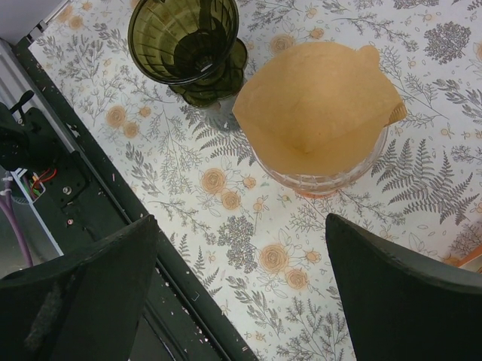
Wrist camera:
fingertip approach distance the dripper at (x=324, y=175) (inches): 1.9
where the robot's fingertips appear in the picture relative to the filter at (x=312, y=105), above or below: below
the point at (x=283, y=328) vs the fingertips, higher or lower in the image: lower
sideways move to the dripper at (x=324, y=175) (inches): 2.2 right
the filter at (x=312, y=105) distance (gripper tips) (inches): 6.0
